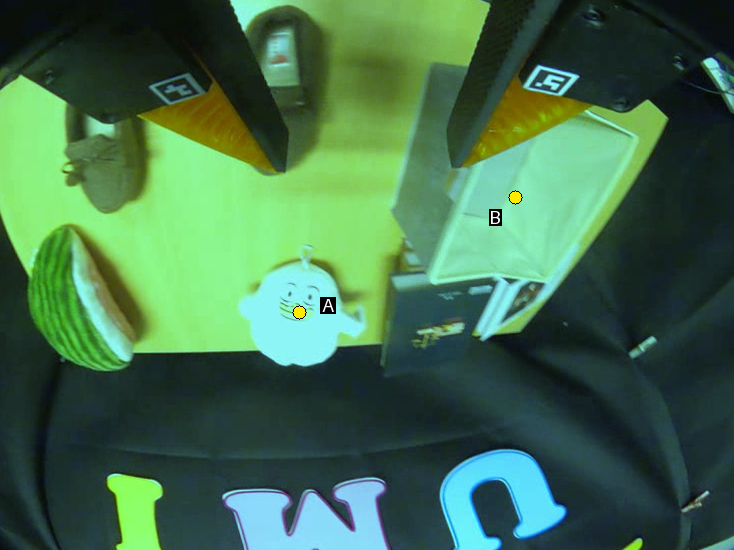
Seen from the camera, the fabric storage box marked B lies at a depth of 46.9 centimetres.
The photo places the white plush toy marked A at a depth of 45.5 centimetres.
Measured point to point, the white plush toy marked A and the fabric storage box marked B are 38.6 centimetres apart.
